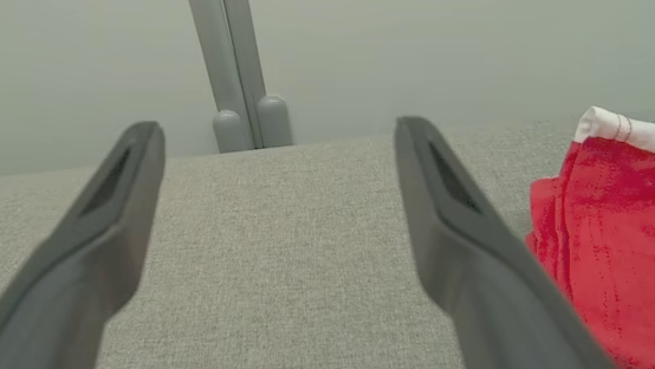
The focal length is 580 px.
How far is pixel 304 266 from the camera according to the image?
0.34 meters

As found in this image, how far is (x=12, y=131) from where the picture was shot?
74.5 centimetres

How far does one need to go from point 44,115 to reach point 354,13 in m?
0.43

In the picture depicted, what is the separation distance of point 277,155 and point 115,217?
14.35 inches

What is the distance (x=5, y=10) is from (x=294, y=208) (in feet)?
1.62

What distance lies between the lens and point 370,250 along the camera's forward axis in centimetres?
34.9

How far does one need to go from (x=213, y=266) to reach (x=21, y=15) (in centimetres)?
48.9

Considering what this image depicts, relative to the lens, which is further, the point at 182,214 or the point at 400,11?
the point at 400,11

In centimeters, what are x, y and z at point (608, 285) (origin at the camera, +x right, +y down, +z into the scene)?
(11.6, 4.1, 26.5)

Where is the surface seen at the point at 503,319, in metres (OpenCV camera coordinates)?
(0.021, 0.016, 0.077)

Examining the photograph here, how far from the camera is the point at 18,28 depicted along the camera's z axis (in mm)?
653

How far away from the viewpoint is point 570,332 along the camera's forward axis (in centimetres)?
7.4

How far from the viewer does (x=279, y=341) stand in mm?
303

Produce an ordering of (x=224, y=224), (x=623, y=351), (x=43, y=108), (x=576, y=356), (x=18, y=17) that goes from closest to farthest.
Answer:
1. (x=576, y=356)
2. (x=623, y=351)
3. (x=224, y=224)
4. (x=18, y=17)
5. (x=43, y=108)

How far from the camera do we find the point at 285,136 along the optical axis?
2.534 ft

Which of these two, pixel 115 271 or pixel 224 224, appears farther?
pixel 224 224

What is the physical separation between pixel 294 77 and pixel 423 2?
180 mm

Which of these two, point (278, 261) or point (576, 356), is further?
point (278, 261)

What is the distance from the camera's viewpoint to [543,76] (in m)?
0.74

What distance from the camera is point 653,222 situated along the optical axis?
295mm

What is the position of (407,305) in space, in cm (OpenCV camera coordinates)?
(3.9, 6.0, 31.5)

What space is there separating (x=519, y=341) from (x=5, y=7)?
72.8cm

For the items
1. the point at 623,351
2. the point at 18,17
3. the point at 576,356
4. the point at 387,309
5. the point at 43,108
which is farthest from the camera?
the point at 43,108
